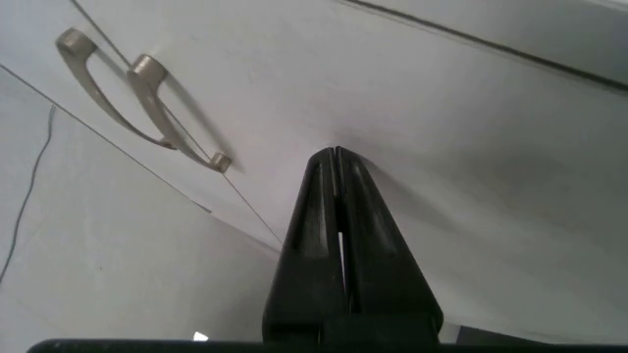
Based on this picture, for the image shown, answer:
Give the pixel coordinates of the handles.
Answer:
(147, 93)

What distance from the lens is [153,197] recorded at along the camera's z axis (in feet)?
2.860

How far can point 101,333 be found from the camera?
0.822 meters

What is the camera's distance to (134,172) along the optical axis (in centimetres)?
87.1
